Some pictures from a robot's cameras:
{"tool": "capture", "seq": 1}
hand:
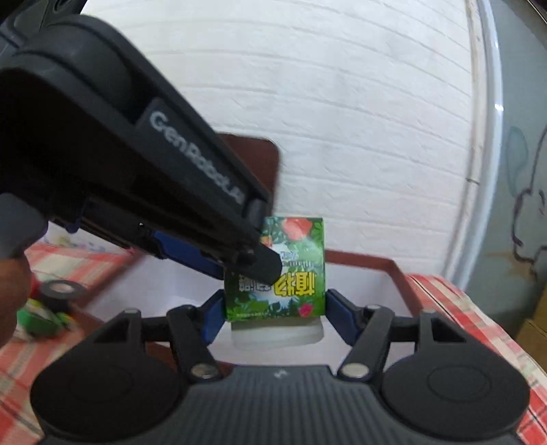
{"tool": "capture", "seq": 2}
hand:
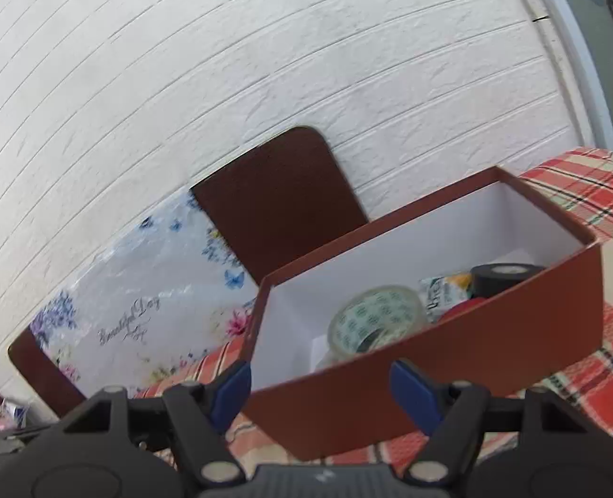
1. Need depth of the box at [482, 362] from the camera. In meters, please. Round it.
About 0.20 m.
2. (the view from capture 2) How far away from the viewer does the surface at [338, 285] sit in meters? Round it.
I'd estimate 0.38 m.
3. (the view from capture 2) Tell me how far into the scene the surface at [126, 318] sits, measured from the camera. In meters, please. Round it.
I'd say 0.55 m.
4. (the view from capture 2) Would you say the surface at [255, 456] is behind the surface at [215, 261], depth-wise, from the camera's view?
no
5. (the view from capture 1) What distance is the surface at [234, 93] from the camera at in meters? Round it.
Its depth is about 0.39 m.
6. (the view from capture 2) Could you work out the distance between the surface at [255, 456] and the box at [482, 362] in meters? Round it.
The distance is about 0.23 m.
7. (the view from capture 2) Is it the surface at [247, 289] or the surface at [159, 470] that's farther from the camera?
The surface at [247, 289] is farther.
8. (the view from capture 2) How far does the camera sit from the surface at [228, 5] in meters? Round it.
Close to 0.44 m.
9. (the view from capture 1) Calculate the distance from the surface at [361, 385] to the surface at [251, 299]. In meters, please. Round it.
0.07 m
